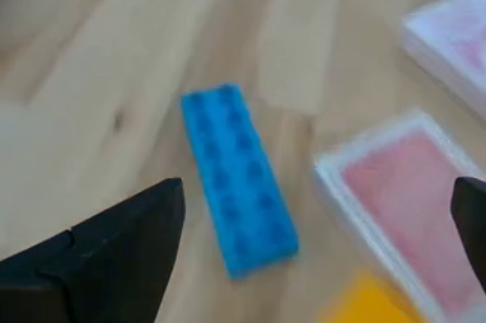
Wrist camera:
how wide the blue brick at column 238, row 179 is, in cm? Number only.
3.1

How far would I have to move to get from the blue brick at column 238, row 179 to the card at column 412, row 210 in a straight line, in cm? Number only.
8.0

